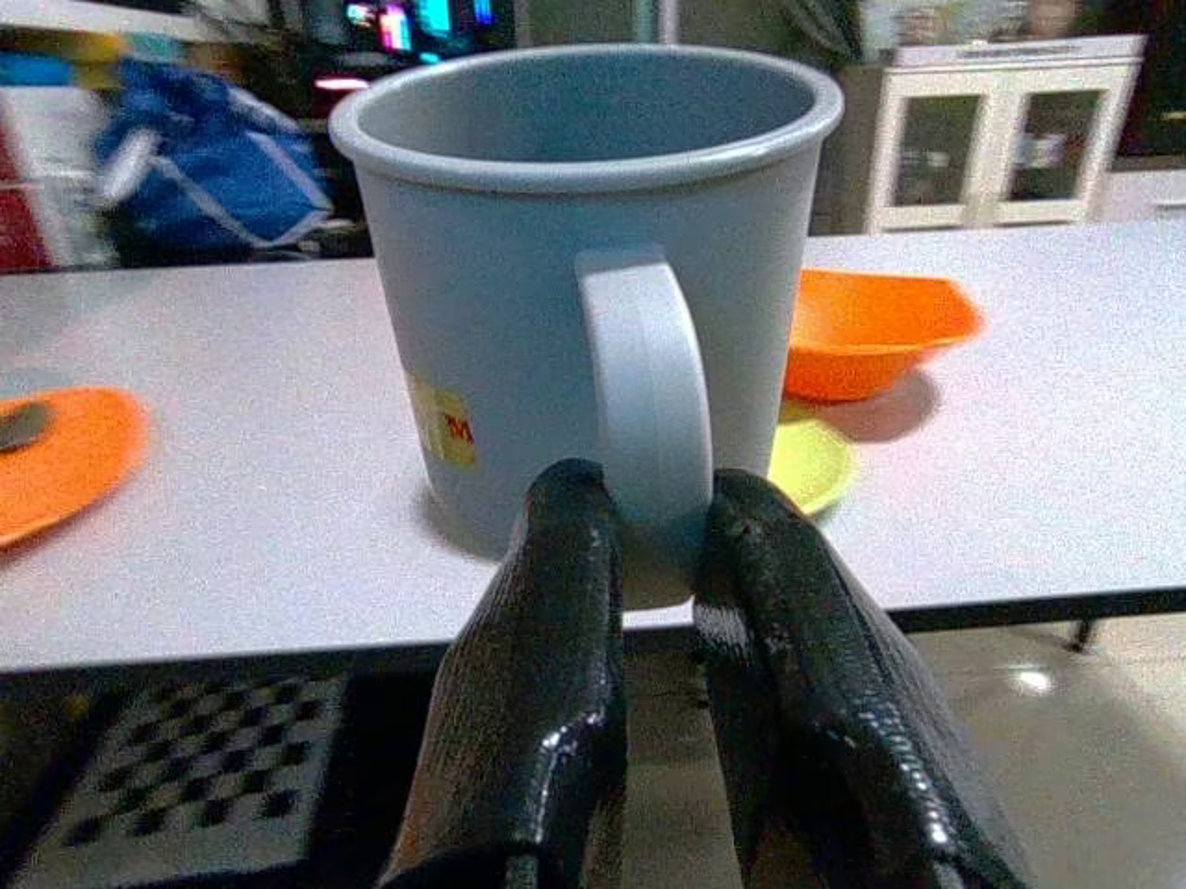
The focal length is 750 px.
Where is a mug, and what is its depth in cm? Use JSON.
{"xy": [586, 212], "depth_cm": 9.5}
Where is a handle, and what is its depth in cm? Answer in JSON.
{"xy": [649, 371], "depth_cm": 8.4}
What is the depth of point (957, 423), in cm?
45.9
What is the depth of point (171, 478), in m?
0.428
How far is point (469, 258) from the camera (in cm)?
10.5
